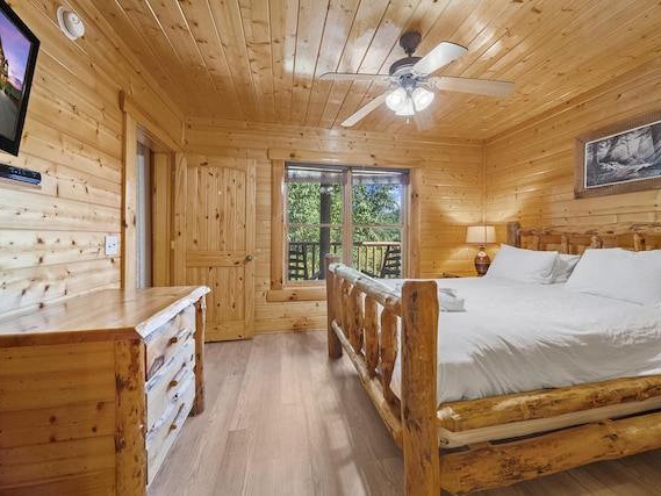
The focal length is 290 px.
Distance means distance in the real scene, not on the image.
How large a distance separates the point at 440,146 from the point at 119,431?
4.26 m

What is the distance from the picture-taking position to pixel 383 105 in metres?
3.06

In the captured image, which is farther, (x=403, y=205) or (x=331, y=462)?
(x=403, y=205)

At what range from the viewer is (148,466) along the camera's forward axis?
1130 mm

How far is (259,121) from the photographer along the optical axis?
354 cm

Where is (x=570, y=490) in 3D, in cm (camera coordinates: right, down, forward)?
(110, 111, 131)

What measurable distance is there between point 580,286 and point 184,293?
2789 millimetres

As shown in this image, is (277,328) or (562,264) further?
(277,328)

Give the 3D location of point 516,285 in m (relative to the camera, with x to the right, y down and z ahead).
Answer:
(1.64, 0.33, 2.52)

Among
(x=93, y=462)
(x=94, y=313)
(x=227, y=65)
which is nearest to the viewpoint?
(x=93, y=462)

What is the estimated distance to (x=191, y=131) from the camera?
3.42m

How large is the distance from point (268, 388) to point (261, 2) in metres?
2.59

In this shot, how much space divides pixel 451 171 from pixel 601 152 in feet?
5.39

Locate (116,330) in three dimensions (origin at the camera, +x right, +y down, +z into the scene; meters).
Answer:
(-0.71, 0.27, 0.99)

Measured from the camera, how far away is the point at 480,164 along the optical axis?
13.5ft

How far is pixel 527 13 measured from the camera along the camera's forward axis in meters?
1.79

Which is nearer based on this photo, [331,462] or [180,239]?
[331,462]

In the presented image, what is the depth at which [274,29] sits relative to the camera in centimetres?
198

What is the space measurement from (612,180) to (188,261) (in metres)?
4.23

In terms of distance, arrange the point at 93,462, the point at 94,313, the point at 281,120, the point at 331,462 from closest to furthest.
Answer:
the point at 93,462, the point at 94,313, the point at 331,462, the point at 281,120

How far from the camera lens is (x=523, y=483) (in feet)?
4.47

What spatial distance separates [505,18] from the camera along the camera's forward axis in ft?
5.97

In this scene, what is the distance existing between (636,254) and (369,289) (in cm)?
201
